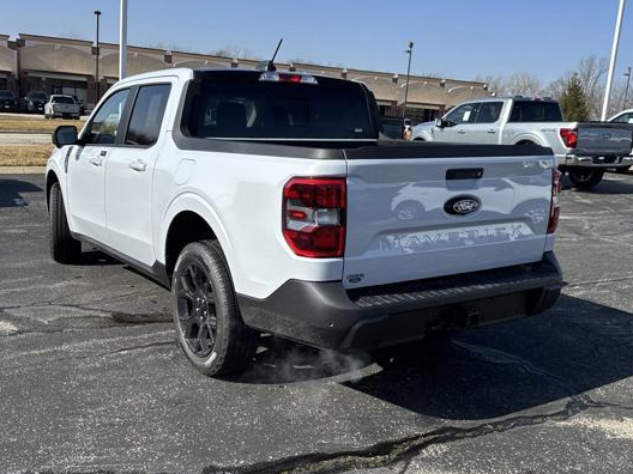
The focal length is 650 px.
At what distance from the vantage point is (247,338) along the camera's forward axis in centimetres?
379

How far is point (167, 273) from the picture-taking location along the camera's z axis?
4507 mm

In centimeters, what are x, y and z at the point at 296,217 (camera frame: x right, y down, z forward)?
(-10, -10, 317)

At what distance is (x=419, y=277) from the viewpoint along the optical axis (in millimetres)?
3473

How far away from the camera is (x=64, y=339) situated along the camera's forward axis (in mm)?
4693

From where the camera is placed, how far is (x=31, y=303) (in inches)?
216

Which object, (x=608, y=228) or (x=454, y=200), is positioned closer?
(x=454, y=200)

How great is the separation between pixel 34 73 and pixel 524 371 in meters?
62.0

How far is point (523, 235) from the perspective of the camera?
3.94 meters

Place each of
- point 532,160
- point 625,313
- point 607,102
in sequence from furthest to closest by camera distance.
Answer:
point 607,102
point 625,313
point 532,160

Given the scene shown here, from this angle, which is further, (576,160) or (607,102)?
(607,102)

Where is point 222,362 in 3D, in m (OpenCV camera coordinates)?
(-0.56, 0.75, 3.86)

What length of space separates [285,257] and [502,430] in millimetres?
1564

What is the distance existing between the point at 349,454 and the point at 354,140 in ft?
9.13

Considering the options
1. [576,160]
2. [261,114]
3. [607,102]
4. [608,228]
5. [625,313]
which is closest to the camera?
[261,114]

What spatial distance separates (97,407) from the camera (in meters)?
3.68

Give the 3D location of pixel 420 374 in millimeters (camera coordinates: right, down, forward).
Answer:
(687, 909, 4283)

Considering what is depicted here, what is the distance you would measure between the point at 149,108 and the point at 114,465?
108 inches

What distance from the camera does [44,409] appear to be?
363 cm

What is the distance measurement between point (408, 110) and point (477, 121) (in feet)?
170

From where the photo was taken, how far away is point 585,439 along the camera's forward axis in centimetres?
350

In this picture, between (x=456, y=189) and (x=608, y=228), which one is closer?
(x=456, y=189)

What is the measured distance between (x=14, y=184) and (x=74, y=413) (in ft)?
32.6
